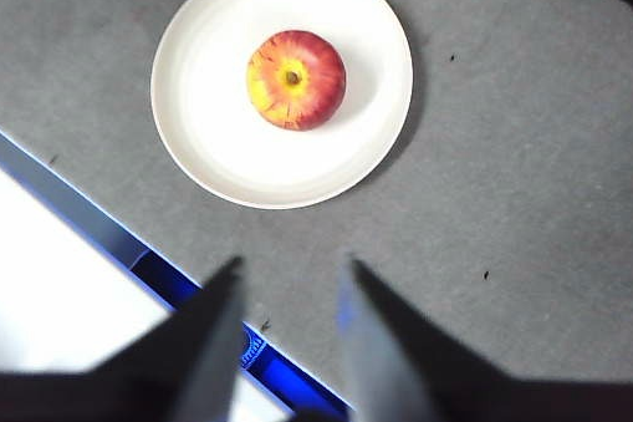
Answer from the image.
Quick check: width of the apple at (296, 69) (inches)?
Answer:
2.7 in
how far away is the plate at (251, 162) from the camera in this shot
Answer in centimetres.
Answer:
42.9 cm
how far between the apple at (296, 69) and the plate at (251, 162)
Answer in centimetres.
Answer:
8.6 cm
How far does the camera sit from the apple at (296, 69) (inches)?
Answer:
15.1 in
